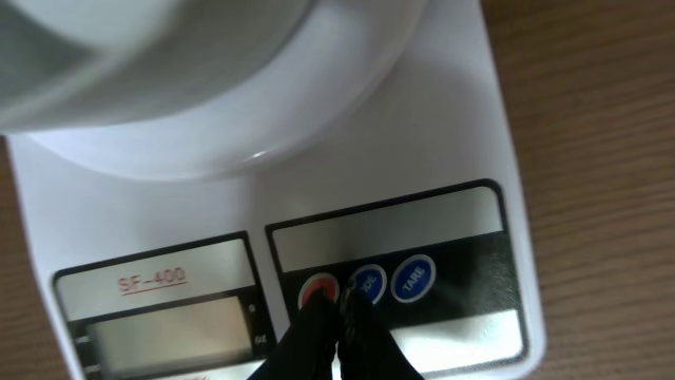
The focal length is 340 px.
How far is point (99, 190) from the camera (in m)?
0.105
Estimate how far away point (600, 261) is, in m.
0.110
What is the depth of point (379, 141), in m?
0.096
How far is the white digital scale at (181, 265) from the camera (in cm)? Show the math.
Actual size ≈ 15.2 cm
Edge pixels: (37, 282), (519, 180)
Size in pixels = sqrt((519 - 37)^2 + (282 - 180)^2) = 493 px
Distance from the camera = focal length * actual size / size in pixels = 340 * 15.2 / 493 = 10.5 cm
